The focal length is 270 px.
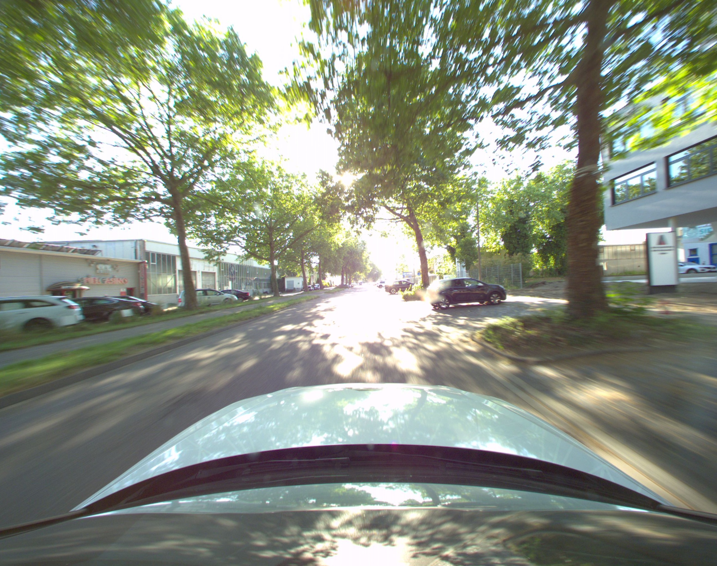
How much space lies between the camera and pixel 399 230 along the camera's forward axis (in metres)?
25.7

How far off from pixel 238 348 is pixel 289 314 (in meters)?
7.33

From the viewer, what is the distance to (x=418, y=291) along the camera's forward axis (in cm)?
2010

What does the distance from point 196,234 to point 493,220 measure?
40.1 meters

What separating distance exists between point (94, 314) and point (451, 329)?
15074mm

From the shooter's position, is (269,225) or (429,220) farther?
(269,225)

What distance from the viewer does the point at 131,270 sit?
2823 centimetres

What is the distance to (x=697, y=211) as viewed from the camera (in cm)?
1458

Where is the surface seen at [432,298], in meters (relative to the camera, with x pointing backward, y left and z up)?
(-13.12, -3.36, -0.80)

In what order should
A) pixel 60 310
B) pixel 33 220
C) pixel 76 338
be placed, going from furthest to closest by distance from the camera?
1. pixel 33 220
2. pixel 60 310
3. pixel 76 338

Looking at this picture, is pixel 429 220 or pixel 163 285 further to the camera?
pixel 163 285

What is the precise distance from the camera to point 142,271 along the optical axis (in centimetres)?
2902

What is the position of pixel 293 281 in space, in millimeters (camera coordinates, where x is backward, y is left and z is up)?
(-68352, 17939, 63)

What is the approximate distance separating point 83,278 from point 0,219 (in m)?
17.0

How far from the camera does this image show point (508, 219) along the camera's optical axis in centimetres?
4103

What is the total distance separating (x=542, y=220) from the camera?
44950 millimetres

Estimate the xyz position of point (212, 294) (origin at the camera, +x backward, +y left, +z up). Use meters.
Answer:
(-21.65, 12.19, -1.06)

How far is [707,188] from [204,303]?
96.3 ft

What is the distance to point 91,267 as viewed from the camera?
2407cm

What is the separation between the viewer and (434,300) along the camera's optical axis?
13.3 meters

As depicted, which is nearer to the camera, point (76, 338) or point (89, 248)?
point (76, 338)

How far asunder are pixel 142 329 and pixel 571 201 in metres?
12.8

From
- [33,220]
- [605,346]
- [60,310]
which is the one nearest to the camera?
[605,346]
